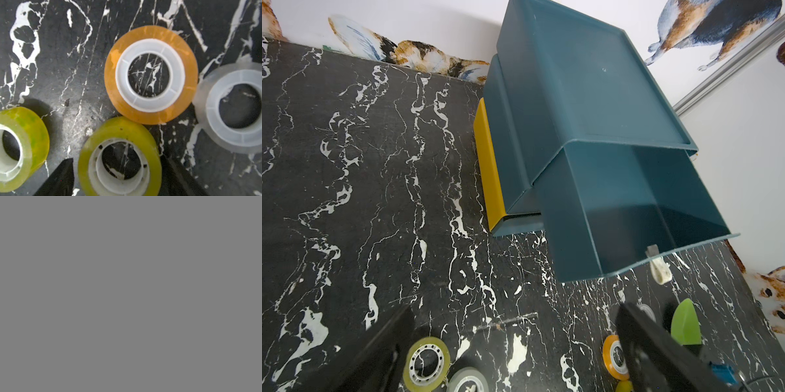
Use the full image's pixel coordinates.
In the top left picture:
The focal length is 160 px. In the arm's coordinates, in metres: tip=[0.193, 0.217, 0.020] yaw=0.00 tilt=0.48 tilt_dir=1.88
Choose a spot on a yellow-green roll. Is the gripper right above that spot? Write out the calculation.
Yellow-green roll: pixel (119, 128)
Spot straight below the gripper: (123, 159)
Error right in the image ≈ 0.000 m
Error up in the image ≈ 0.025 m
Image right, in the arm's axes = (cos(yaw), sin(yaw)) = (cos(0.00), sin(0.00)) = (1.000, 0.000)
Image up, in the arm's axes = (-sin(yaw), cos(yaw)) = (0.000, 1.000)
Move = error right * image right + error up * image up = 0.000 * (1.000, 0.000) + 0.025 * (0.000, 1.000) = (0.000, 0.025) m
Goal = tip + move = (0.193, 0.217) + (0.000, 0.025) = (0.193, 0.242) m
Distance to move = sqrt(0.000^2 + 0.025^2) = 0.025 m
Lined up (within 0.02 m)? 0.025 >= 0.02, so no
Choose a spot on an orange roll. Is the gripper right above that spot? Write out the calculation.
Orange roll: pixel (150, 33)
Spot straight below the gripper: (123, 159)
Error right in the image ≈ 0.017 m
Error up in the image ≈ 0.076 m
Image right, in the arm's axes = (cos(yaw), sin(yaw)) = (cos(0.00), sin(0.00)) = (1.000, 0.000)
Image up, in the arm's axes = (-sin(yaw), cos(yaw)) = (0.000, 1.000)
Move = error right * image right + error up * image up = 0.017 * (1.000, 0.000) + 0.076 * (0.000, 1.000) = (0.017, 0.076) m
Goal = tip + move = (0.193, 0.217) + (0.017, 0.076) = (0.210, 0.293) m
Distance to move = sqrt(0.017^2 + 0.076^2) = 0.078 m
Lined up (within 0.02 m)? 0.078 >= 0.02, so no
